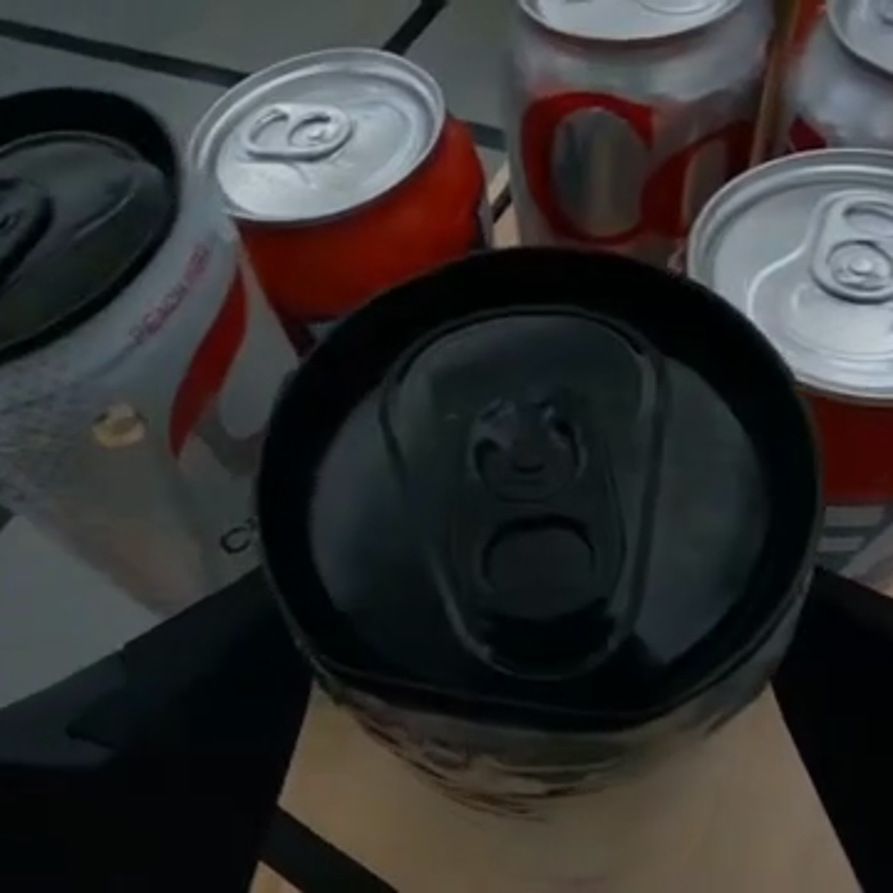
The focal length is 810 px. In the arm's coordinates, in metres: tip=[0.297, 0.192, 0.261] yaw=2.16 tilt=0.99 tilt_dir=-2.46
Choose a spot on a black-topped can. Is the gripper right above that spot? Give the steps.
Black-topped can: pixel (532, 522)
Where the gripper would land: (548, 594)
Offset right in the image ≈ 0.001 m
Offset up in the image ≈ -0.008 m (measured in the arm's xy plane; from this camera angle, the point appears above the landing spot)
Image right, in the arm's axes = (cos(yaw), sin(yaw)) = (cos(2.16), sin(2.16)) = (-0.556, 0.831)
Image up, in the arm's axes = (-sin(yaw), cos(yaw)) = (-0.831, -0.556)
Move = offset right · image right + offset up · image up = 0.001 · (-0.556, 0.831) + (-0.008) · (-0.831, -0.556) = (0.006, 0.005) m
Target = tip + move = (0.297, 0.192) + (0.006, 0.005) = (0.303, 0.197) m
Distance to move = √(0.006² + 0.005²) = 0.008 m
Lined up (within 0.02 m)? 0.008 < 0.02, so yes
